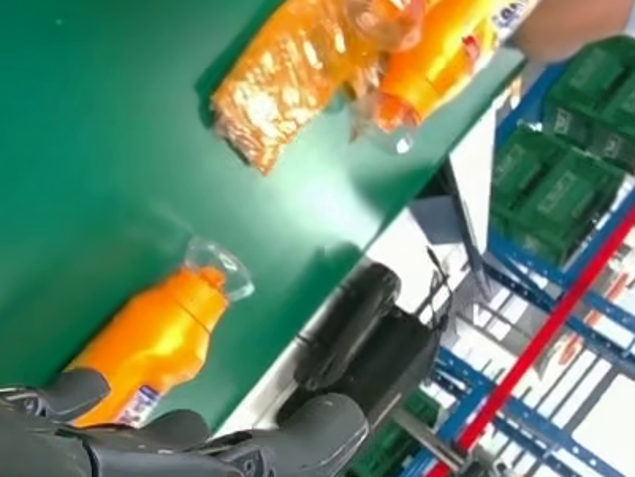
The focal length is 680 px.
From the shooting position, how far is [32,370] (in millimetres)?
456

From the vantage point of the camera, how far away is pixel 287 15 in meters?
0.467

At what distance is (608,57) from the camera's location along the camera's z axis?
280.5 cm

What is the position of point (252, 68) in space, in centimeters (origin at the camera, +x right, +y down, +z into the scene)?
(-4.5, -11.5, 46.7)

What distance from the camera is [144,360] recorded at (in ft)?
1.540

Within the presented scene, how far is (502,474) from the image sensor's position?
3.488m

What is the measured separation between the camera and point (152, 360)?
47.3 centimetres

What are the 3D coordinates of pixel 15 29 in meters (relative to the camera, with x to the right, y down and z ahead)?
(-0.145, -0.102, 0.310)

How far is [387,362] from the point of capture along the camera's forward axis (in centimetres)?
96.4

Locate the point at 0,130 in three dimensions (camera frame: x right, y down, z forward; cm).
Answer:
(-16.4, -5.7, 33.3)

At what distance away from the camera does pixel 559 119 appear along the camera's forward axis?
2824 mm

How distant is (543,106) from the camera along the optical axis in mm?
2841
